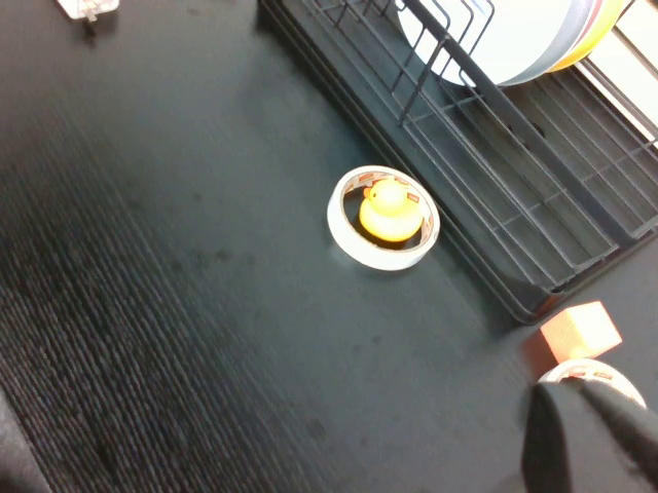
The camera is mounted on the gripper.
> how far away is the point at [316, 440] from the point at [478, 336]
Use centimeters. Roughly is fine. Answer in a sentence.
distance from the point at [478, 336] to the point at [316, 440] is roughly 16 cm
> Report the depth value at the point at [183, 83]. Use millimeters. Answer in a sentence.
The range from the camera to the point at [183, 83] is 528 mm.
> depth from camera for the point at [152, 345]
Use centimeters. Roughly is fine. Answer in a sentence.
In camera coordinates, the point at [152, 345] has a depth of 41 cm.
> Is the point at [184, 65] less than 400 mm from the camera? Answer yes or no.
No.
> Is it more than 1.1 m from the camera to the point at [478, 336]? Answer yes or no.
No.
